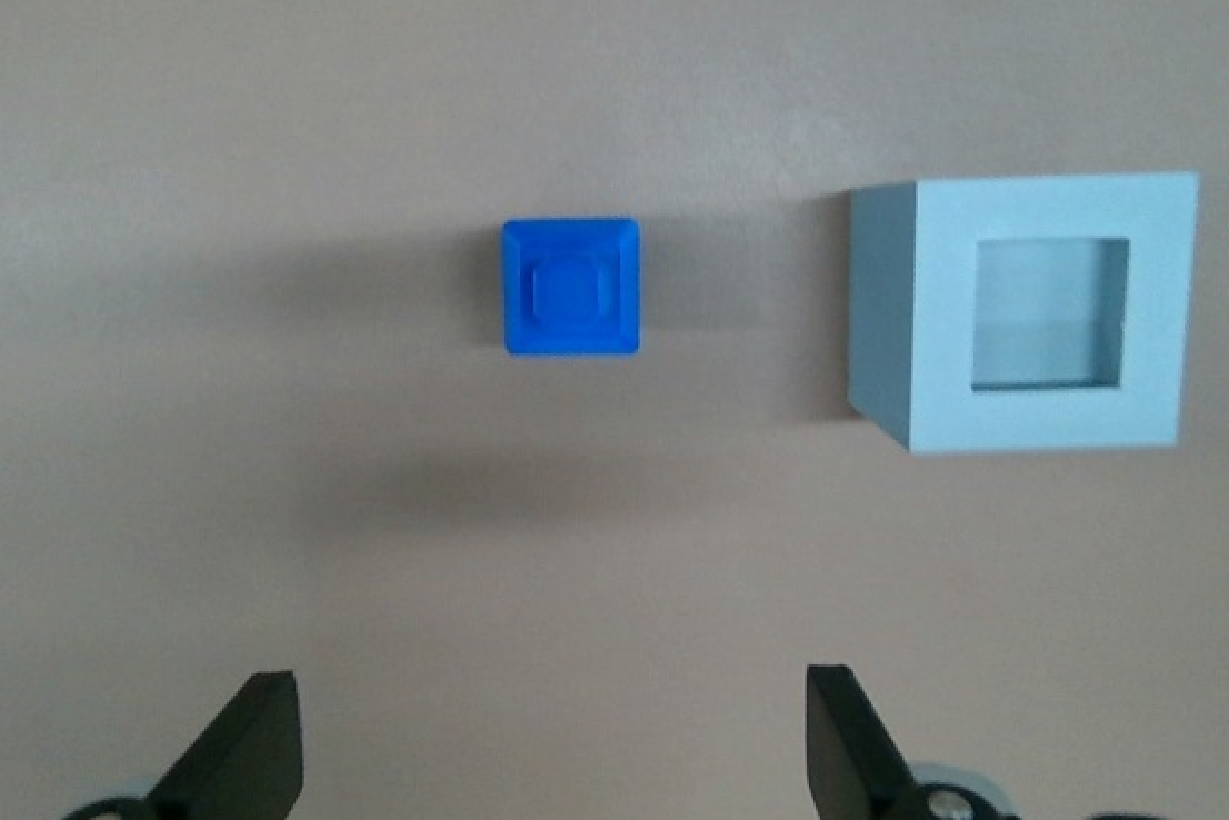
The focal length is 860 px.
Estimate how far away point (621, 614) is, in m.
0.37
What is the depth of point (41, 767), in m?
0.38
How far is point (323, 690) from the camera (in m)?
0.38
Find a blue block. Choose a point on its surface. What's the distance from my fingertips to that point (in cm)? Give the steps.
Where the fingertips would meet: at (560, 662), depth ≈ 15.5 cm
Blue block: at (1016, 301), depth ≈ 28.7 cm
Ahead = object depth − fingertip depth = 28.7 − 15.5 = 13.2 cm
Right of the fingertips ≈ 14.5 cm
Down from the fingertips ≈ -7.6 cm
Total distance = √(ahead² + right² + down²) = √(13.2² + 14.5² + (-7.6)²) = 21.0 cm
